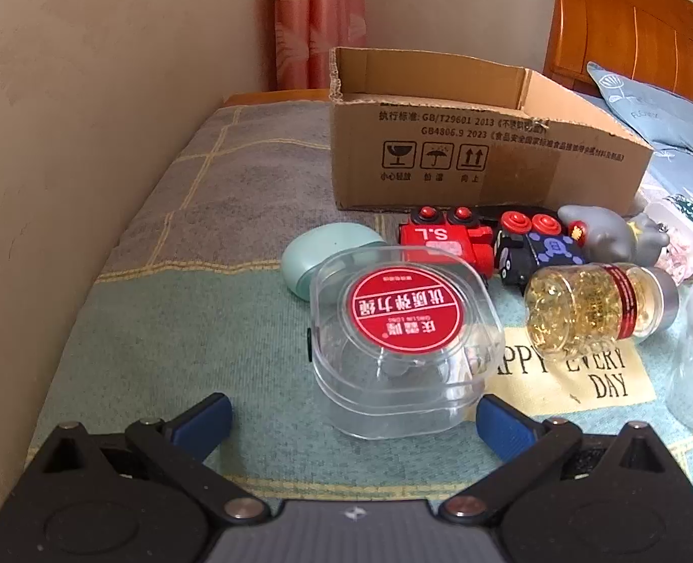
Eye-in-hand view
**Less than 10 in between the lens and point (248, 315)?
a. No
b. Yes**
b.

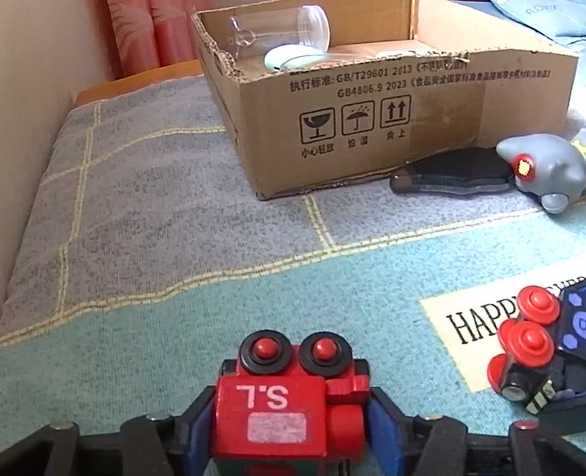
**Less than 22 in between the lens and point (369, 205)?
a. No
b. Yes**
b.

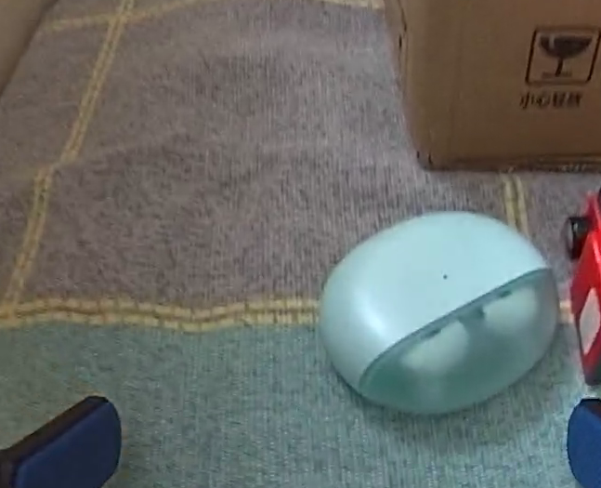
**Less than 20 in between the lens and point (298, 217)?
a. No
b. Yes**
b.

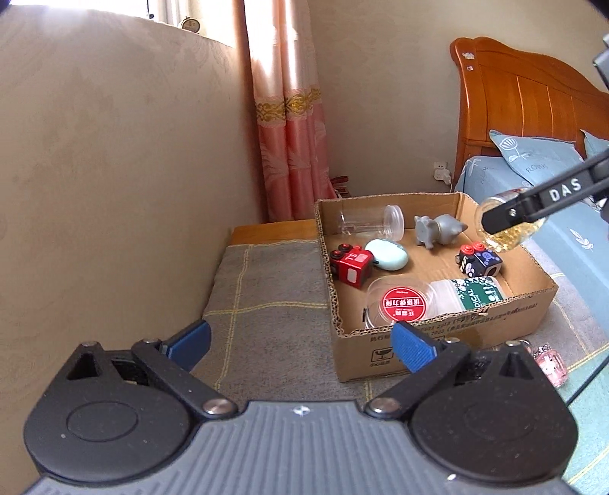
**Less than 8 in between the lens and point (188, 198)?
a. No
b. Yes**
a.

